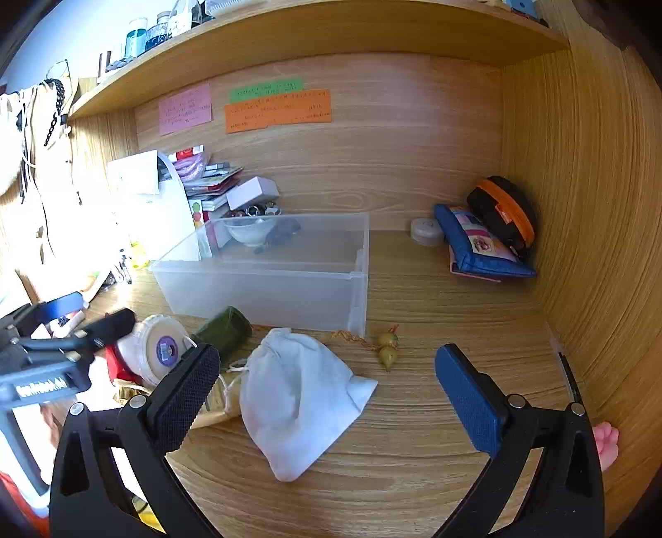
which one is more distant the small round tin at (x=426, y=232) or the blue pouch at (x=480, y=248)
the small round tin
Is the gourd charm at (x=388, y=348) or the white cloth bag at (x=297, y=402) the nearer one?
the white cloth bag
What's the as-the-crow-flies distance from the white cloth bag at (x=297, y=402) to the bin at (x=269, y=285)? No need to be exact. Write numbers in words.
eleven centimetres
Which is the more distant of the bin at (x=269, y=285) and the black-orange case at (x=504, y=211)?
the black-orange case
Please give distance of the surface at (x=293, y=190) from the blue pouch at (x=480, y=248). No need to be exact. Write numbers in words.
thirty-four centimetres
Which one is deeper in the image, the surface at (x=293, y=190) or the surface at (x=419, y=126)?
the surface at (x=293, y=190)
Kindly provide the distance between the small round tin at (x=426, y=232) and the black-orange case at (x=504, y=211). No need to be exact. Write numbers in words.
fifteen centimetres
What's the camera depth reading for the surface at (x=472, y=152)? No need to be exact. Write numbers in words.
thirty-seven centimetres
